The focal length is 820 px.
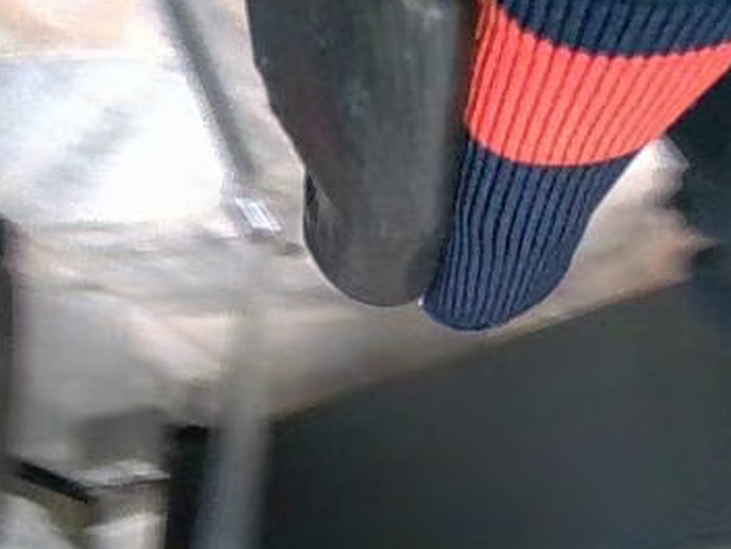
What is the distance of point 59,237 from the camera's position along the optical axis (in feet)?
3.86

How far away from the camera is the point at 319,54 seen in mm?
75

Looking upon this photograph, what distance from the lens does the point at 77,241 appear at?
3.881ft

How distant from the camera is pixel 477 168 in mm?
71

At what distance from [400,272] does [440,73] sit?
23mm

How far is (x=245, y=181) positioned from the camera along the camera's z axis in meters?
0.72

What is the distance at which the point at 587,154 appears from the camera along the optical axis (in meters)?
0.07

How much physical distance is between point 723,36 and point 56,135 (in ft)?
3.47

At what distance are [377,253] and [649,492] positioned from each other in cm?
84.5

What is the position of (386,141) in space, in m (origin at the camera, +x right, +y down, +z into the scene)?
(0.002, -0.011, 0.072)

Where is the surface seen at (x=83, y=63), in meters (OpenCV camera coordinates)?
(-0.309, -0.231, 0.960)

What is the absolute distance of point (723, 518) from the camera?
2.597ft

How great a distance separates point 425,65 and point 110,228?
1.15 metres

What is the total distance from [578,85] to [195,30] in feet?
2.43

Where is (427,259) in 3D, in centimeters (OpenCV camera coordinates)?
(0.6, -0.1, 8.5)

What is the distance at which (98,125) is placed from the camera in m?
1.02

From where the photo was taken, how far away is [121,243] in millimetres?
1190
